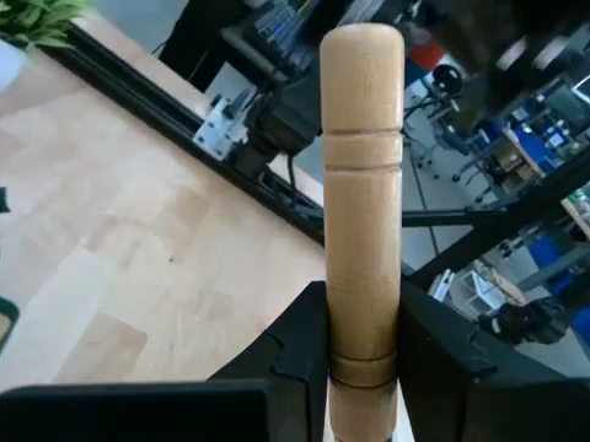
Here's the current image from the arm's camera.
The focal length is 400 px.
Prompt: How far is the surface at (252, 43) from where the picture was taken in inches?
Response: around 31.7 inches

Prompt: How far is the surface at (275, 47) from where the picture was taken in inches?
Response: around 32.0 inches

Prompt: How far is the surface at (48, 255) from where the picture was taken in inches?
Response: around 13.8 inches

Prompt: How far is the surface at (487, 368) from where the picture was taken in inches?
Response: around 2.3 inches

